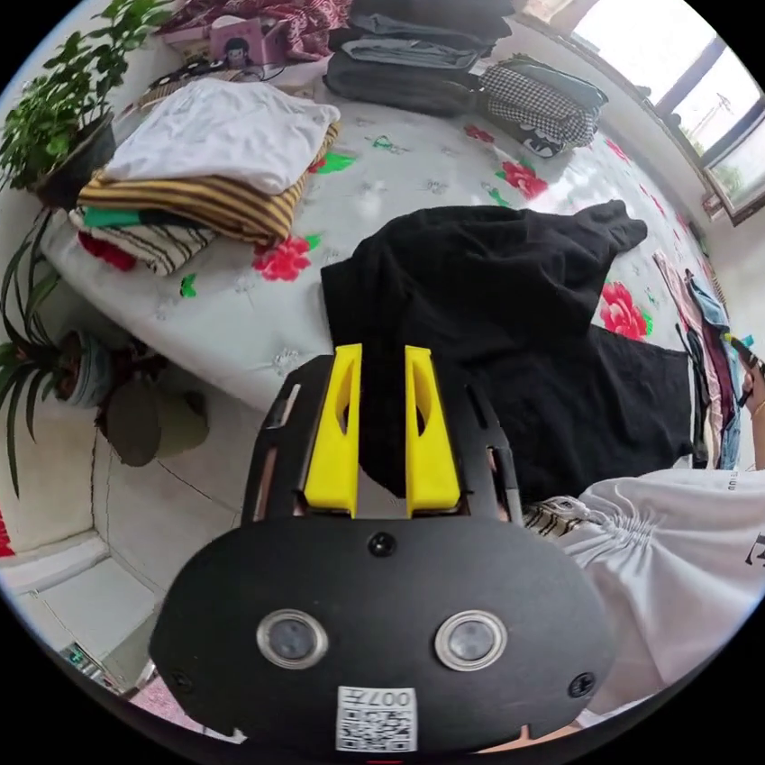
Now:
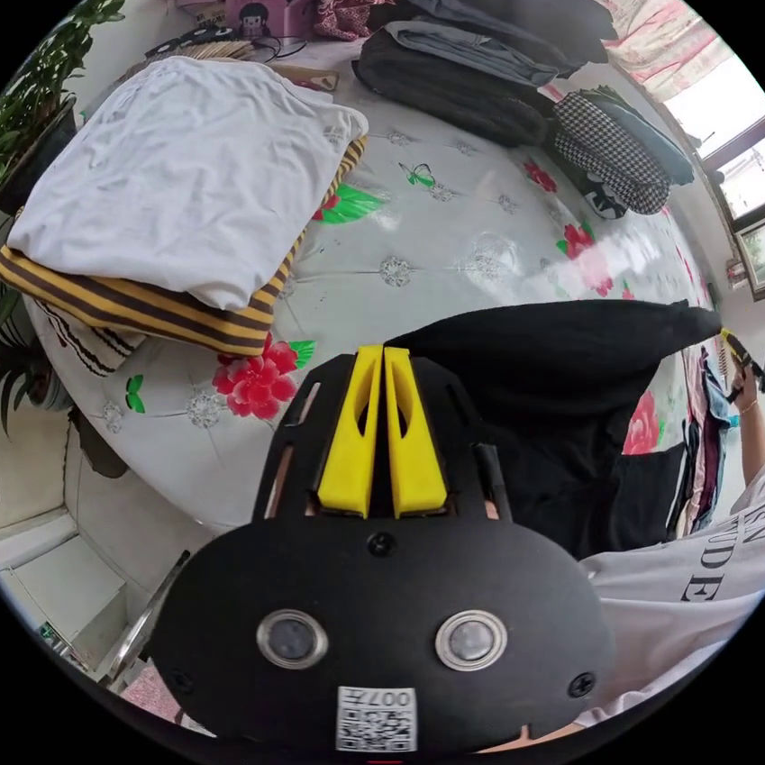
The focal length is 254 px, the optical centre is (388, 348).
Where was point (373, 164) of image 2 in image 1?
[346, 140]
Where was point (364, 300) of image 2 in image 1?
[351, 210]
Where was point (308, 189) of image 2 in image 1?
[308, 147]
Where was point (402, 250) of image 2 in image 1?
[373, 183]
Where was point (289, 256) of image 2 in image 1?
[300, 182]
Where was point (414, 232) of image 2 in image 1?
[380, 173]
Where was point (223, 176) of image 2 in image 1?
[260, 140]
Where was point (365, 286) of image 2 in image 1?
[351, 203]
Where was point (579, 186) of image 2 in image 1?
[516, 137]
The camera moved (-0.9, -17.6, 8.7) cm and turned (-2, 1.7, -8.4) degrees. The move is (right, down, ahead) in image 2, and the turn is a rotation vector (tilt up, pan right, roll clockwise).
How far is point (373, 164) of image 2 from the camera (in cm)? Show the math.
Match in image 1: (346, 140)
Lens distortion: too large to triangulate
Depth by eye ≈ 28.3 cm
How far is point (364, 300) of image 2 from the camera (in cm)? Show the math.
Match in image 1: (351, 210)
Lens distortion: too large to triangulate
Depth by eye ≈ 24.9 cm
